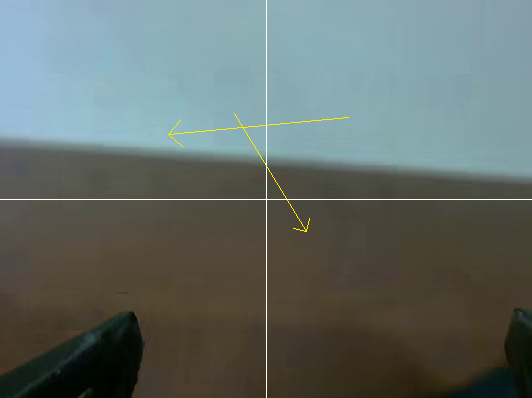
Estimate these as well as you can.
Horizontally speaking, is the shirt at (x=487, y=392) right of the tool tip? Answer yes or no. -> yes
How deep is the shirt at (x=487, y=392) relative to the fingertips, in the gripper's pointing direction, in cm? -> ~11.7 cm
